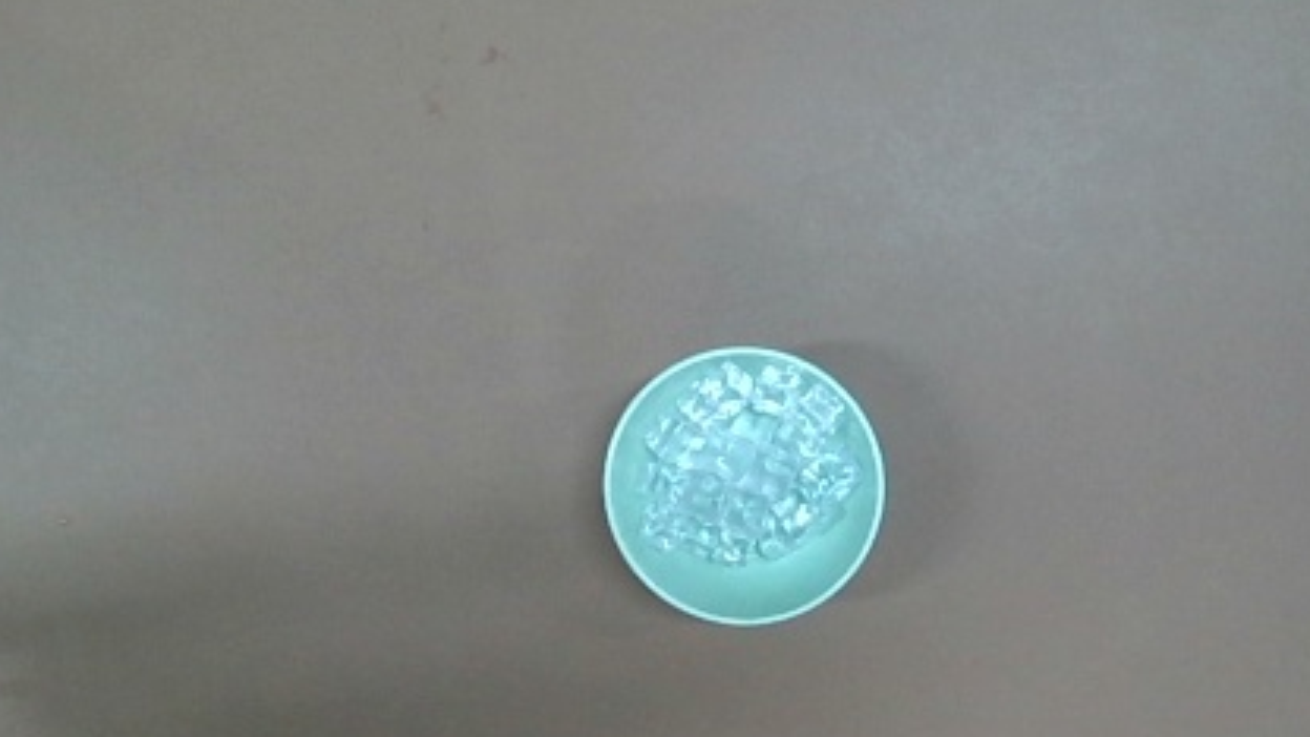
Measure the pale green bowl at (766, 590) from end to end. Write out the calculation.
Actual size ≈ 13.5 cm
Opposite edges: (744, 348), (744, 625)
Size in pixels = 625 − 348 = 277 px
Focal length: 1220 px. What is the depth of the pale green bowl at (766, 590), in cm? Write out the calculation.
Distance from the camera = focal length × actual size ÷ size in pixels = 1220 × 13.5 ÷ 277 = 59.5 cm
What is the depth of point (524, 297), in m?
0.622
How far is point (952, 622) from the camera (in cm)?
64.6
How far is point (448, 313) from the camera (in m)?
0.623
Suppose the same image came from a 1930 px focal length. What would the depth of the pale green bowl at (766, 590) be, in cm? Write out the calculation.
Distance from the camera = focal length × actual size ÷ size in pixels = 1930 × 13.5 ÷ 277 = 94.1 cm
